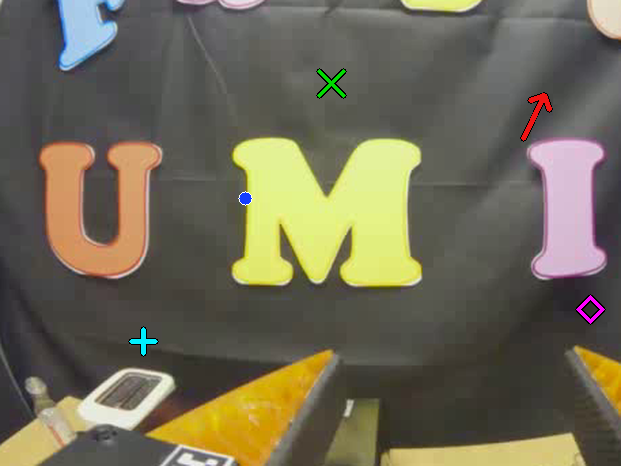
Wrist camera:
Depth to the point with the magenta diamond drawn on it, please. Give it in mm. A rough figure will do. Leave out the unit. 714
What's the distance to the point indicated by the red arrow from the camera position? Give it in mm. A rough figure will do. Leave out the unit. 688
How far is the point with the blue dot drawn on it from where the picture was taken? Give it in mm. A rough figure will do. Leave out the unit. 817
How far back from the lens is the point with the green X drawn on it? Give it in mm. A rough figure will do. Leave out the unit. 770
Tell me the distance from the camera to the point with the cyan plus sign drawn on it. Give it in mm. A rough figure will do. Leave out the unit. 847
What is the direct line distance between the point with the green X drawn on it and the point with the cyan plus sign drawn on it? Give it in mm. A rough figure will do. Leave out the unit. 700
